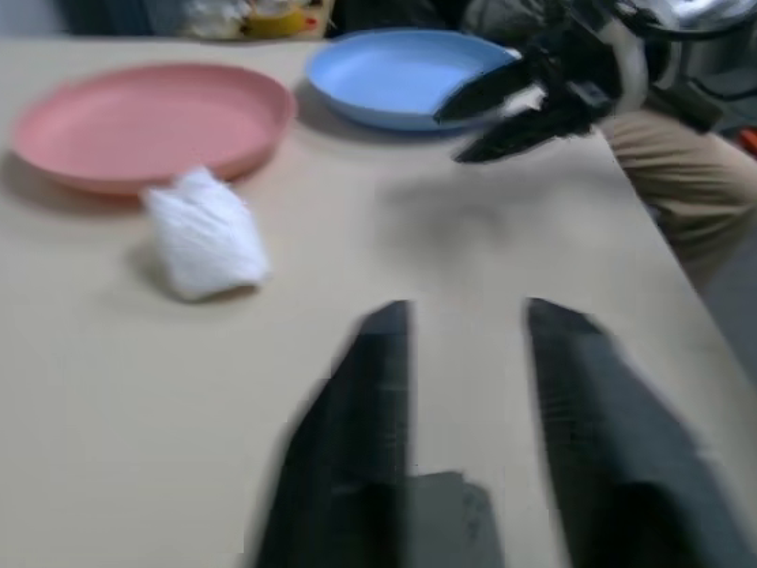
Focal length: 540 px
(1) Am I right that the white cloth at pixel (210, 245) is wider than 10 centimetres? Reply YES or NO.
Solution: NO
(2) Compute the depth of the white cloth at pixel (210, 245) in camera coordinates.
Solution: It's roughly 26.6 centimetres from the lens.
